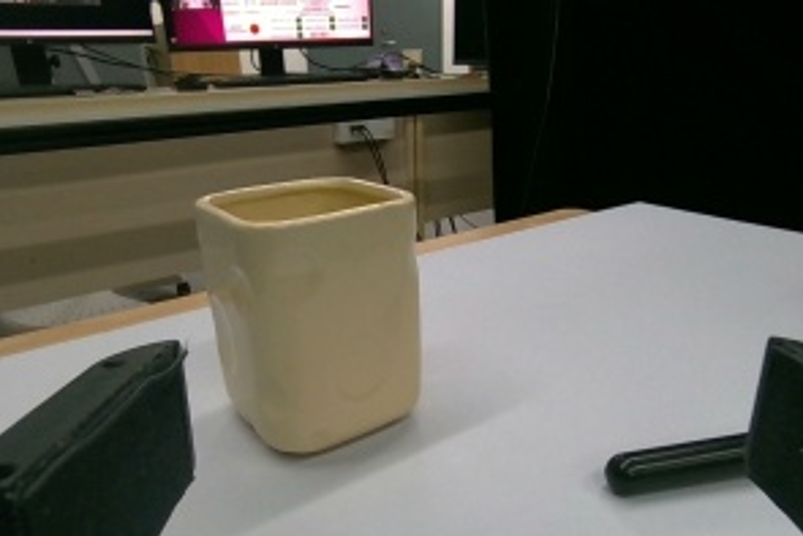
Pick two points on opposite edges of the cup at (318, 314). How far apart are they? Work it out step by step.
Real span ≈ 13.1 cm
Edges: (301, 182), (336, 443)
Span in pixels = √((336 - 301)² + (443 - 182)²) = 263 px
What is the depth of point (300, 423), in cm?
25.5
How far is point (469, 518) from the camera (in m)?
0.230
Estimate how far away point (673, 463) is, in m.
0.235
